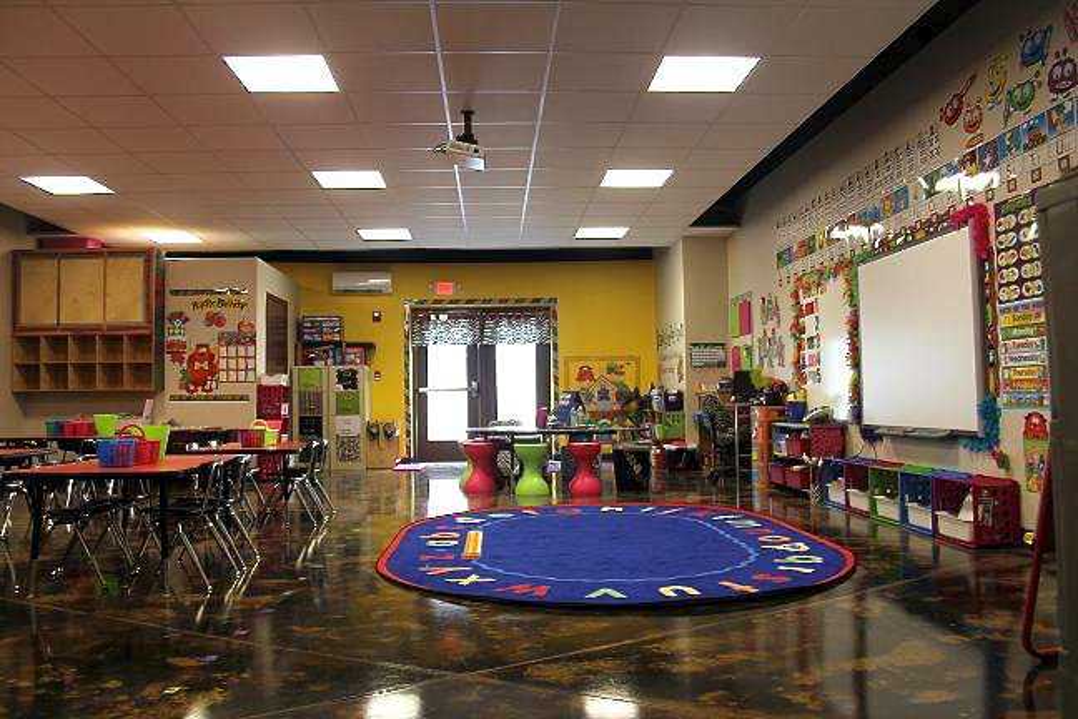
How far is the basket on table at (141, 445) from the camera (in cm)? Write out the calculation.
Edge pixels: (119, 438), (158, 438)
Actual size ≈ 24.5 cm
Size in pixels = 158 - 119 = 39 px
Focal length ≈ 870 px
Depth = focal length * actual size / size in pixels = 870 * 24.5 / 39 = 546.5 cm
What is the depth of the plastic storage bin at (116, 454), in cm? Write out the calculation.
Edge pixels: (96, 452), (136, 452)
Actual size ≈ 24.4 cm
Size in pixels = 136 - 96 = 40 px
Depth = focal length * actual size / size in pixels = 870 * 24.4 / 40 = 530.7 cm
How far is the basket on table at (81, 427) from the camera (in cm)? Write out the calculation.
Edge pixels: (62, 429), (95, 429)
Actual size ≈ 34.1 cm
Size in pixels = 95 - 62 = 33 px
Depth = focal length * actual size / size in pixels = 870 * 34.1 / 33 = 899.0 cm
